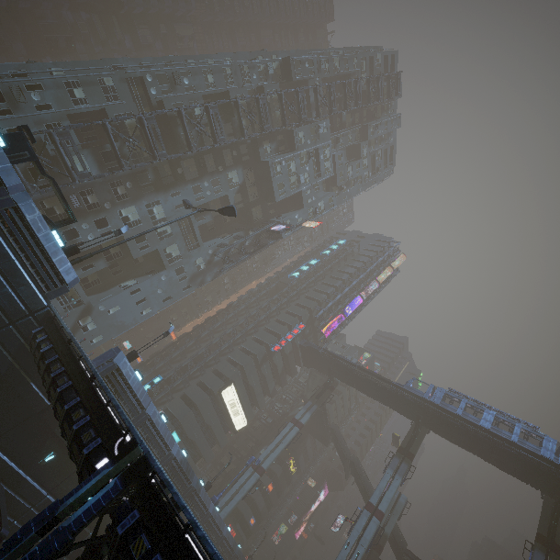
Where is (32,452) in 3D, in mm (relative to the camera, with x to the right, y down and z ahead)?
(-15827, 10997, 18752)

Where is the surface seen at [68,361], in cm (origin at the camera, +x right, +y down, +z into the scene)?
(-978, 375, 1352)

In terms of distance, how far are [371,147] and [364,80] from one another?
12926mm

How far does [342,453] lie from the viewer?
55.8m

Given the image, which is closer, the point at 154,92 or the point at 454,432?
the point at 154,92

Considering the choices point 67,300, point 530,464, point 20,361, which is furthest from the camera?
point 530,464

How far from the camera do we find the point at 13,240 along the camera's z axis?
15.8 meters

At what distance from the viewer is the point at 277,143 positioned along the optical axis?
4320 cm

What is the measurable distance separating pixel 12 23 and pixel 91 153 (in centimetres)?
3942

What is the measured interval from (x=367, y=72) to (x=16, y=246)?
212 feet

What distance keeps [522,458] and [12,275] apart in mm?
51258

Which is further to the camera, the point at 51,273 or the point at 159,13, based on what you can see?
the point at 159,13

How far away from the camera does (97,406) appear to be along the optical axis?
1082cm

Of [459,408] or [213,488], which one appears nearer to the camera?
[459,408]

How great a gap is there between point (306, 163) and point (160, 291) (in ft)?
96.6

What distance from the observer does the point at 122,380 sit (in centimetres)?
2232

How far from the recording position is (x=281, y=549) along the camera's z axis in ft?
242

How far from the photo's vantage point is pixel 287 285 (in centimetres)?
6192

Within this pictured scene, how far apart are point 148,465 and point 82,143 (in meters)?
29.9

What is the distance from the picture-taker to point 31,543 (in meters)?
7.76

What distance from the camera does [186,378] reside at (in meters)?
45.6

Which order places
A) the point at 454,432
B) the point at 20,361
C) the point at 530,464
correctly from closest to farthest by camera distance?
the point at 20,361 → the point at 530,464 → the point at 454,432

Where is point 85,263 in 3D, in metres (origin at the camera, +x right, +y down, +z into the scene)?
(-21.23, -1.78, 31.84)
